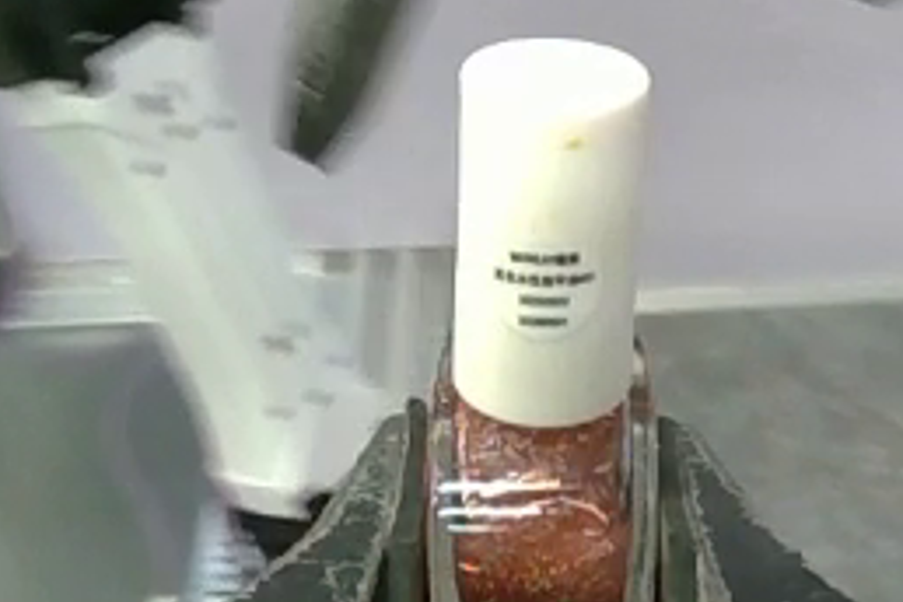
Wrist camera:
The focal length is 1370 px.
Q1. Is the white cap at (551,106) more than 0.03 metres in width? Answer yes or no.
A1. No.

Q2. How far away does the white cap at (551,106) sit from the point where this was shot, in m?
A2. 0.105

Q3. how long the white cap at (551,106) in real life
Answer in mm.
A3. 32

